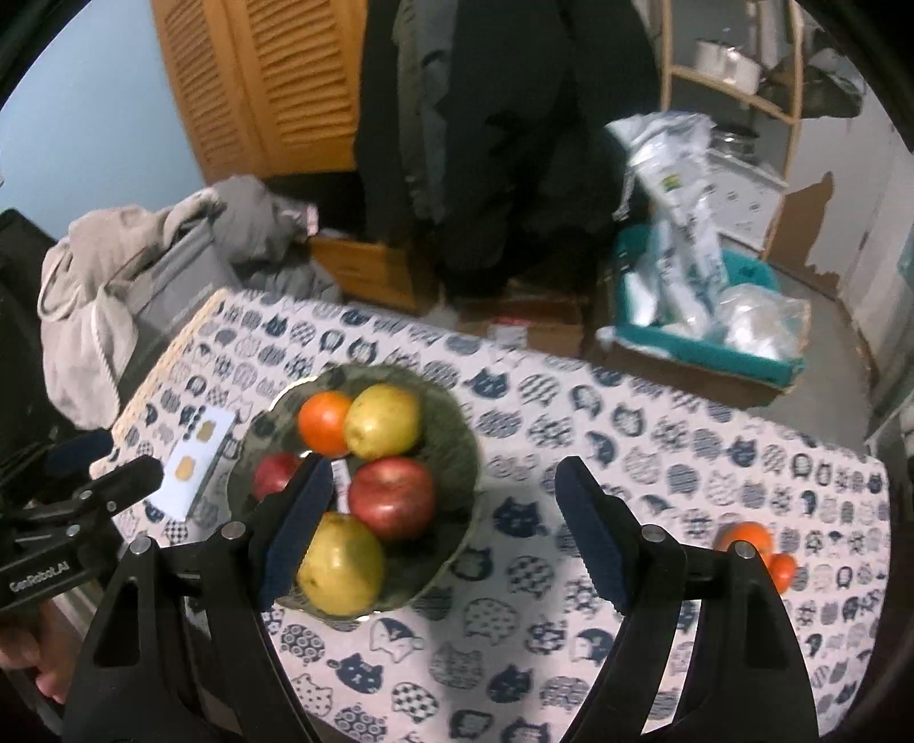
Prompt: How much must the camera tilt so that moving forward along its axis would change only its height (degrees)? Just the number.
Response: 39

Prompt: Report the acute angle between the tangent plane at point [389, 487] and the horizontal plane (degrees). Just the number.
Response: 18

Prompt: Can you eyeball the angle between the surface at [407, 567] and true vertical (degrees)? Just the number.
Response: 85

